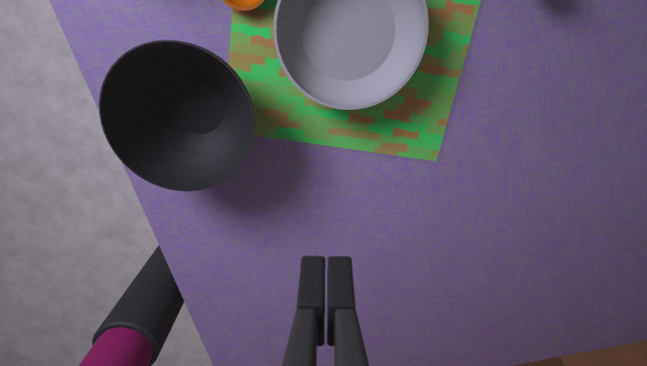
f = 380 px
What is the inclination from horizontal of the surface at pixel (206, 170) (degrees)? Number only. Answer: 61
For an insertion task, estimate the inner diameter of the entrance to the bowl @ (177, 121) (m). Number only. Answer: 0.14
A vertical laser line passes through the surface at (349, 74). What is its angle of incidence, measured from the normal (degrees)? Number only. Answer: 0
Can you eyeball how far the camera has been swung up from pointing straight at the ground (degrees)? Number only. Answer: 22
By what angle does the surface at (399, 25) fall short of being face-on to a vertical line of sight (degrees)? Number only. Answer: 32
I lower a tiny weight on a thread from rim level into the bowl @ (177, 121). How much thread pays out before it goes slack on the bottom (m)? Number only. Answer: 0.07
